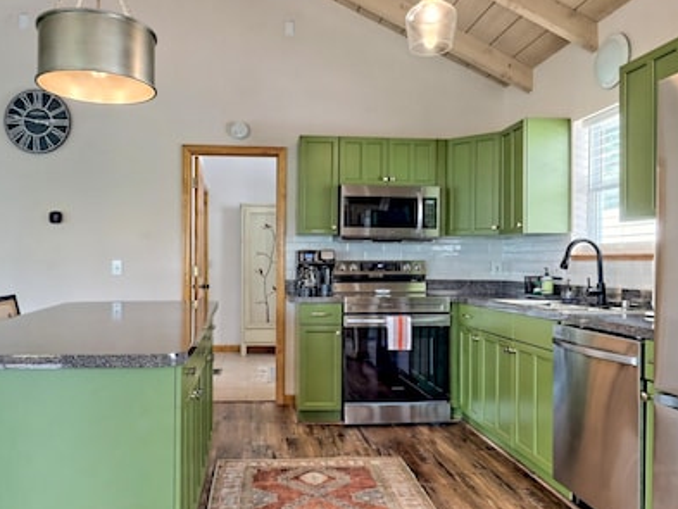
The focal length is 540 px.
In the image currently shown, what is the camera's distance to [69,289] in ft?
13.6

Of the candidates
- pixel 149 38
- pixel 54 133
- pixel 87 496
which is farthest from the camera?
pixel 54 133

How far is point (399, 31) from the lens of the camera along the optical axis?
4570 millimetres

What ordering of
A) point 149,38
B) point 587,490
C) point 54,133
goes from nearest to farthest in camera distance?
point 149,38 < point 587,490 < point 54,133

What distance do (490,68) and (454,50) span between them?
0.32m

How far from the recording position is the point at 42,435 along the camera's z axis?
1495 mm

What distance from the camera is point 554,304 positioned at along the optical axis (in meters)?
3.27

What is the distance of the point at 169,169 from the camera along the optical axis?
4.22 m

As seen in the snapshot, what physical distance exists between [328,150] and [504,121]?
63.3 inches

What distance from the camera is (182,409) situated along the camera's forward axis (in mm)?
1585

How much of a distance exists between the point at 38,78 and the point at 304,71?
2778mm

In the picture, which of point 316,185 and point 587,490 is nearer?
point 587,490

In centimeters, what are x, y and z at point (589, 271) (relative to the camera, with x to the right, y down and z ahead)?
(160, 11, 363)

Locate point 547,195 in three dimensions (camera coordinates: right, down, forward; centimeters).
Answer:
(141, -40, 382)

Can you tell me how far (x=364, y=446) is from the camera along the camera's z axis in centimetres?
337

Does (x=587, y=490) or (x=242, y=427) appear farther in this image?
(x=242, y=427)

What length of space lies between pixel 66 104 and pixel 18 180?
0.71 meters

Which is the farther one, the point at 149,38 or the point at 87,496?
the point at 149,38

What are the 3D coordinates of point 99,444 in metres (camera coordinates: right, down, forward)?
(-0.71, 0.56, 1.52)

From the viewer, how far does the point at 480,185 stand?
4.20 meters

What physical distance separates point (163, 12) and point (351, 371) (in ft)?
10.4

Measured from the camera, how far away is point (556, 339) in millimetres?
2695

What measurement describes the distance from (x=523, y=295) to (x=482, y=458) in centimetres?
134
